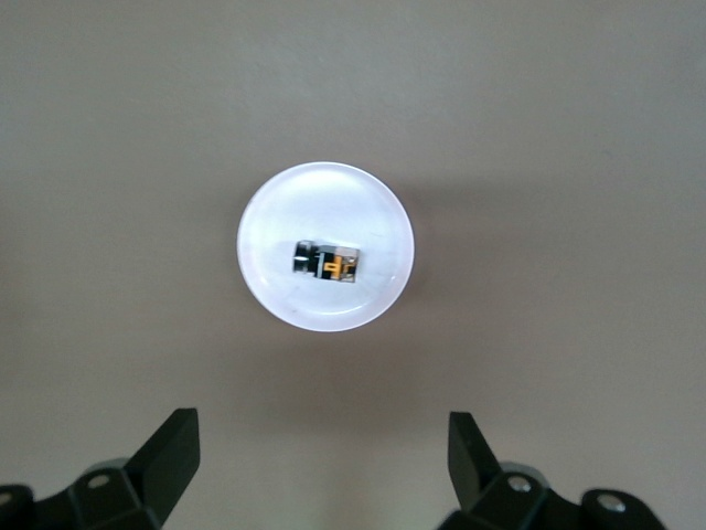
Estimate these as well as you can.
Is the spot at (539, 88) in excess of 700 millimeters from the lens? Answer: no
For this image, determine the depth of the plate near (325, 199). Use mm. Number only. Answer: 454
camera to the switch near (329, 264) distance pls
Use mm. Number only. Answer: 440
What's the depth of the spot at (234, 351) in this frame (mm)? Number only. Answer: 505
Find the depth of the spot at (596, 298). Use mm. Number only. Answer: 482
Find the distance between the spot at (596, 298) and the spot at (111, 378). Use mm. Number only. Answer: 579
